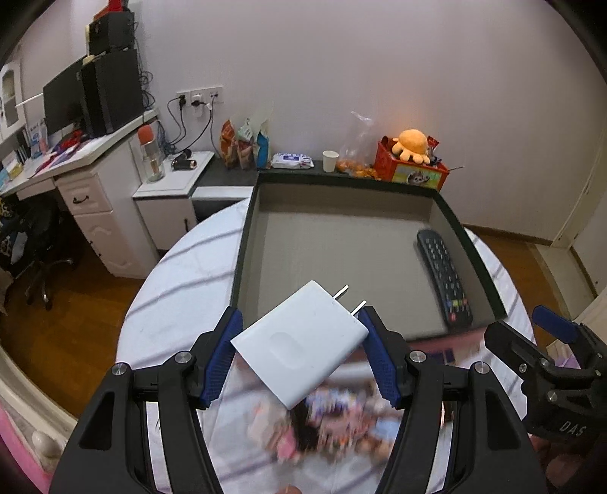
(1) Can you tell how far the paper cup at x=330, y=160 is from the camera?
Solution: about 1027mm
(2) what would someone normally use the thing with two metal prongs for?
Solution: it plugs into a wall outlet to charge a device.
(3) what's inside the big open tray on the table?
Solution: a black remote control
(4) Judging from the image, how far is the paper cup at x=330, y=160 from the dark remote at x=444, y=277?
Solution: about 895mm
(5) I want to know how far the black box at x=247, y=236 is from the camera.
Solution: about 241mm
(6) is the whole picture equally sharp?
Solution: no, the pile of small items at the bottom of the table looks blurry while other parts are clearer.
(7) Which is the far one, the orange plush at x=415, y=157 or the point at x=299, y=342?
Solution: the orange plush
